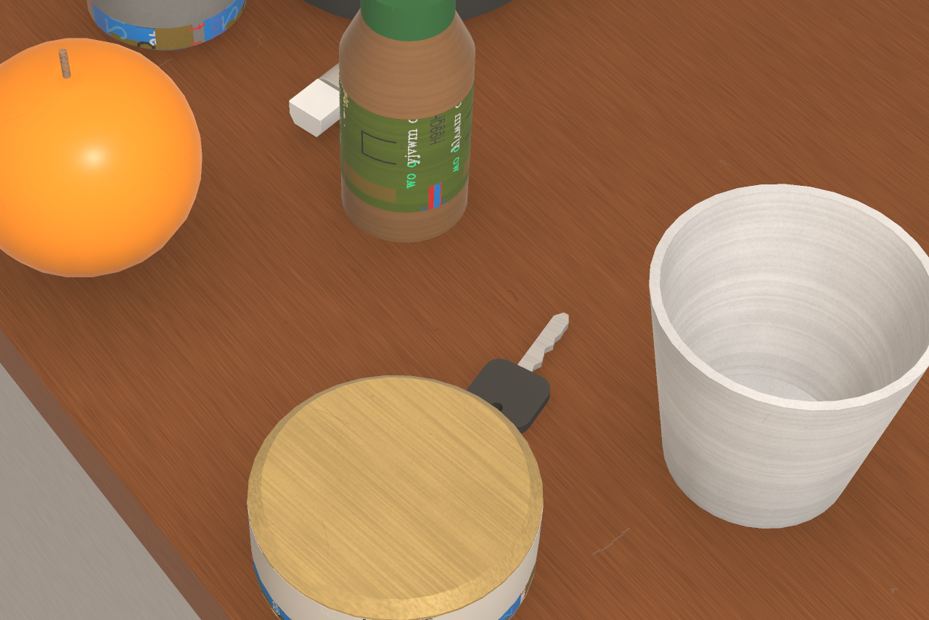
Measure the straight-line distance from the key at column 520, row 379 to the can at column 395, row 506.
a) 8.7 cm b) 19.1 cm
a)
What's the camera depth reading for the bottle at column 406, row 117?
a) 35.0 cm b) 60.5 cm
b)
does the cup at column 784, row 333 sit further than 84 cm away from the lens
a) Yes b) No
b)
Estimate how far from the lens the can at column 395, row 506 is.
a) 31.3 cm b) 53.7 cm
b)
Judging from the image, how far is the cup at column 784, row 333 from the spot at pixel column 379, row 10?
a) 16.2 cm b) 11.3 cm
a)
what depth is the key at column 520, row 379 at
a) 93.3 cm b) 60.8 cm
b)
